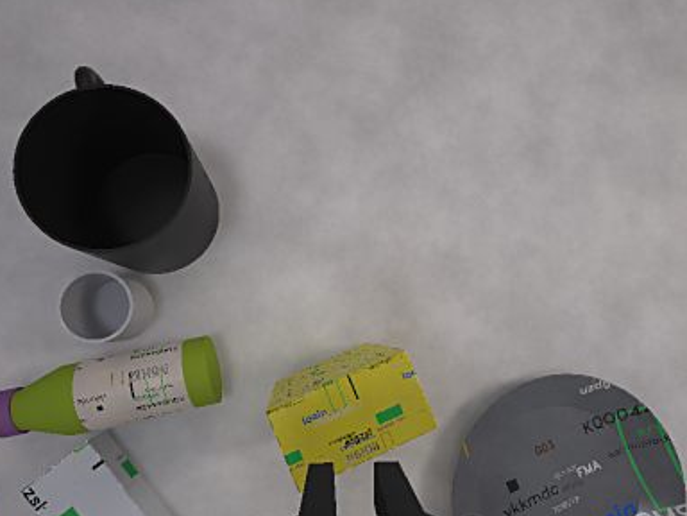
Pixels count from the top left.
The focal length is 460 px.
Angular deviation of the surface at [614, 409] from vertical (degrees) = 62
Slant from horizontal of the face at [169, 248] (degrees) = 90
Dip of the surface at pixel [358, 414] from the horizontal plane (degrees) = 0
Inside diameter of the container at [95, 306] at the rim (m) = 0.042
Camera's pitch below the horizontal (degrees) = 79
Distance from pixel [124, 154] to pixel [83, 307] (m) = 0.111
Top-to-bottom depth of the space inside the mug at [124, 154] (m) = 0.092
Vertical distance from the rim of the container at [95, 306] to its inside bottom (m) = 0.040
